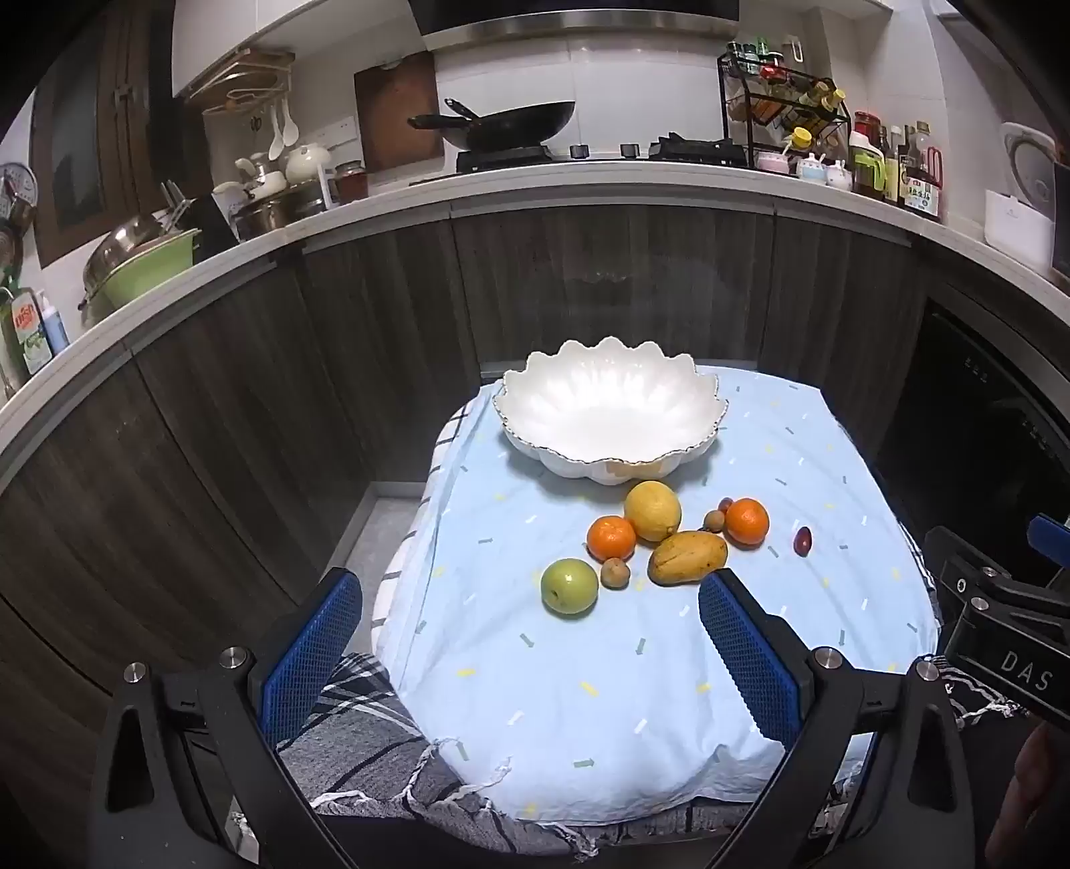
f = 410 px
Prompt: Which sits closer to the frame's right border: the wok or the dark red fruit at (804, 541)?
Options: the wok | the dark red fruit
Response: the dark red fruit

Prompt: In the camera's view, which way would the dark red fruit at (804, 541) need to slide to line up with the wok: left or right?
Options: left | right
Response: left

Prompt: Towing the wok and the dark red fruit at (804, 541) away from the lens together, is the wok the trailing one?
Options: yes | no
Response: no

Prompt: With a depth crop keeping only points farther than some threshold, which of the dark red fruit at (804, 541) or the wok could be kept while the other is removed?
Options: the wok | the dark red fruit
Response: the wok

